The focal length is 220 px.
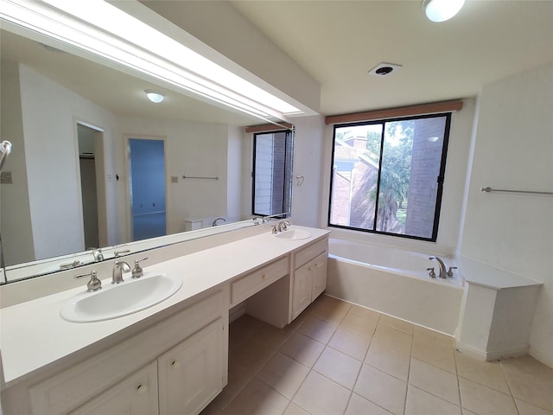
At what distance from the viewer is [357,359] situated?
169 centimetres

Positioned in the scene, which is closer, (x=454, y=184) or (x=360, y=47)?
(x=360, y=47)

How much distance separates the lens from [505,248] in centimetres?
194

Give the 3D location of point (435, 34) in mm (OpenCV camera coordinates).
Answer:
(977, -1061, 1358)

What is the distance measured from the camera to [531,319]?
5.78ft

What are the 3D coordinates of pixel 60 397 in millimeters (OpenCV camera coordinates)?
(-663, 581, 679)

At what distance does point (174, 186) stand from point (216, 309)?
2.83 ft

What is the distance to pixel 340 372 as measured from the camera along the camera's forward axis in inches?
61.7

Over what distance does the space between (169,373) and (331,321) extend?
5.13ft

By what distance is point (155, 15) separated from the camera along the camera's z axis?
2.85 ft

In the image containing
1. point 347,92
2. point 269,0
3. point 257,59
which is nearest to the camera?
point 269,0

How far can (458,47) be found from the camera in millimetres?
1488

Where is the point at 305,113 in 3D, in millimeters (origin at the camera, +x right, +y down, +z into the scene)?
(284, -921, 2178)

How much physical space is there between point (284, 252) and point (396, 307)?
4.52ft

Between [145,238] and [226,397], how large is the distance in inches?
43.2

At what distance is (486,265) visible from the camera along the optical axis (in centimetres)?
203

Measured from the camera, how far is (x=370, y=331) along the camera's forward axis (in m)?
2.00

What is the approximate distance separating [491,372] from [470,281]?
63cm

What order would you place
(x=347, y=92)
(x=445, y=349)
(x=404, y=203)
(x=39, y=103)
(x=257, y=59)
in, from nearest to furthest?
(x=39, y=103), (x=257, y=59), (x=445, y=349), (x=347, y=92), (x=404, y=203)

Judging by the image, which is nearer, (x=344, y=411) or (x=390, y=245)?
(x=344, y=411)

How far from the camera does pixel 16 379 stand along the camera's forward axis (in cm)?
57

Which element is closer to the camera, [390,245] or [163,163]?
[163,163]

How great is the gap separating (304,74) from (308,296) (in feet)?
6.68
